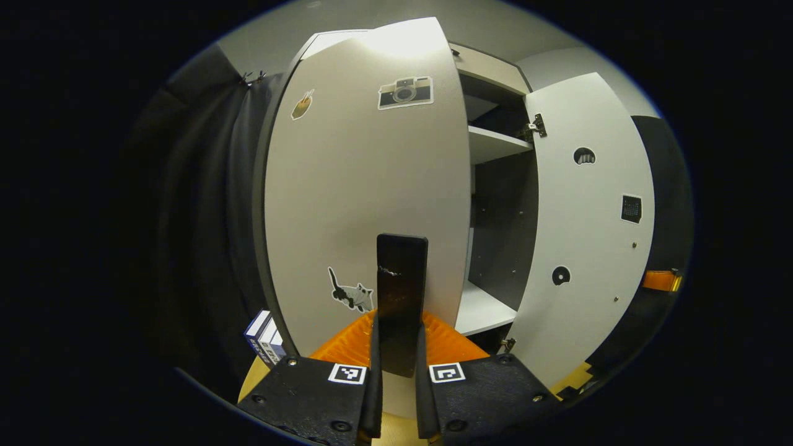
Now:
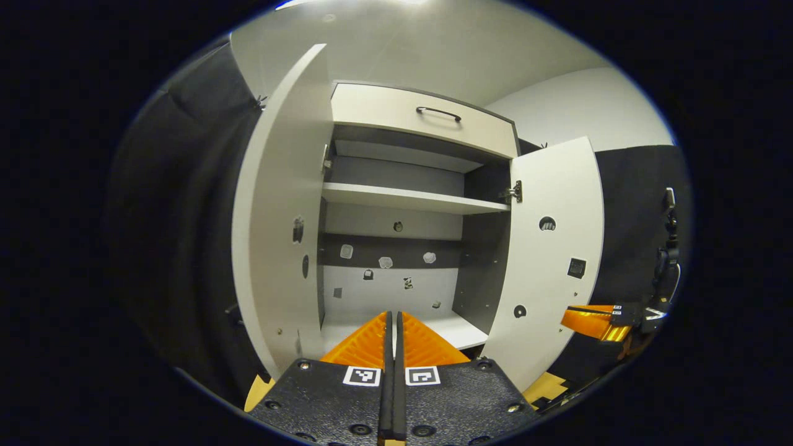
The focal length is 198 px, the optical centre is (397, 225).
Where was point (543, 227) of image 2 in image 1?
[579, 160]
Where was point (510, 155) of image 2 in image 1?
[523, 91]
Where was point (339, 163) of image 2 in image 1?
hidden
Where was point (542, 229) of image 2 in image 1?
[579, 163]
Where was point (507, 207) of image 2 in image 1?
[529, 144]
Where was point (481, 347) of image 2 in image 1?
[507, 326]
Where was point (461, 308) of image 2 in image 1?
[479, 278]
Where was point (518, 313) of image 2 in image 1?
[558, 278]
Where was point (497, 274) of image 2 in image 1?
[526, 230]
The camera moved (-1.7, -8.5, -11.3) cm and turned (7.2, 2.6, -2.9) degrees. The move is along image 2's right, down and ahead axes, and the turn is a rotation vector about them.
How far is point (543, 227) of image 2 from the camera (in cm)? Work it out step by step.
Same point in image 1: (579, 160)
Lens distortion: too large to triangulate
Estimated depth ≈ 35.3 cm
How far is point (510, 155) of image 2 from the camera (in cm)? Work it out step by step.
Same point in image 1: (523, 91)
Lens distortion: too large to triangulate
Estimated depth ≈ 46.2 cm
